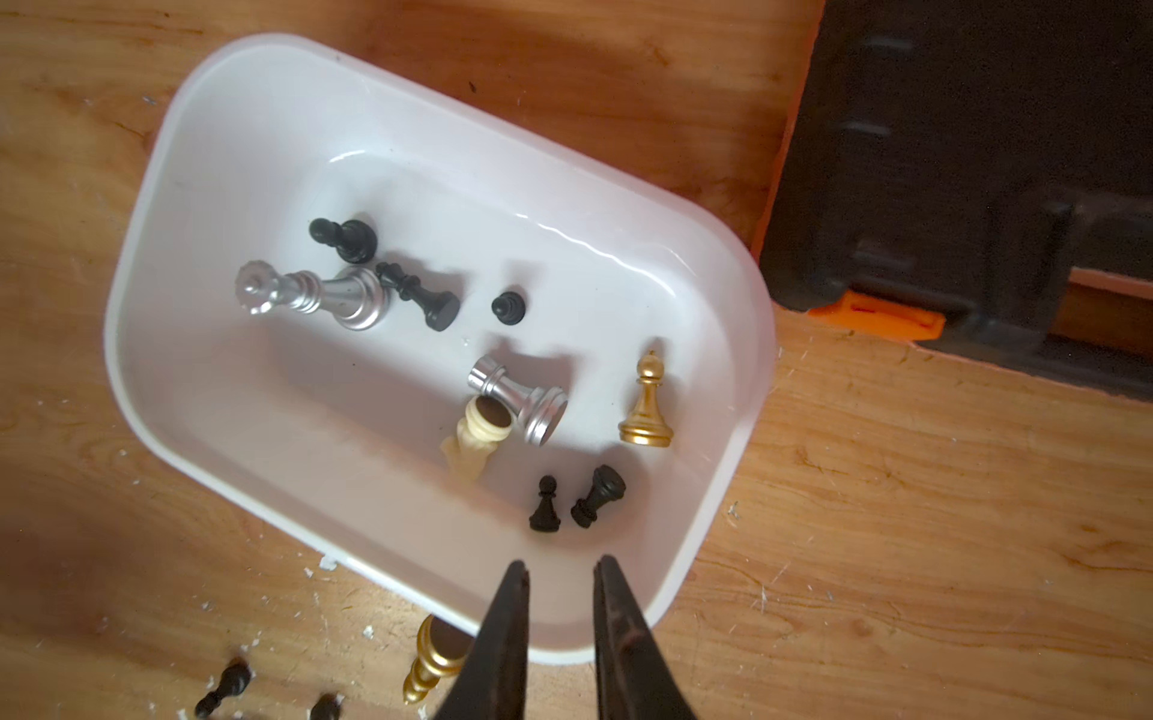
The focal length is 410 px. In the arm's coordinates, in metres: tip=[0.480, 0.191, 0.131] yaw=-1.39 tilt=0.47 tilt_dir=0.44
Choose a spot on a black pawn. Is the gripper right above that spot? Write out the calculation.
Black pawn: at (606, 491)
Going straight down, the gripper lands at: (594, 456)
Gap right in the image ≈ 0.007 m
Gap up in the image ≈ -0.013 m
Image right, in the arm's axes = (cos(yaw), sin(yaw)) = (cos(-1.39), sin(-1.39)) = (0.180, -0.984)
Image up, in the arm's axes = (-sin(yaw), cos(yaw)) = (0.984, 0.180)
Move = gap right * image right + gap up * image up = 0.007 * (0.180, -0.984) + (-0.013) * (0.984, 0.180) = (-0.012, -0.009) m
Goal = tip + move = (0.480, 0.191) + (-0.012, -0.009) = (0.468, 0.182) m
Length of the move = sqrt((-0.012)^2 + (-0.009)^2) = 0.015 m
Lined up (within 0.02 m)? 0.015 < 0.02, so yes
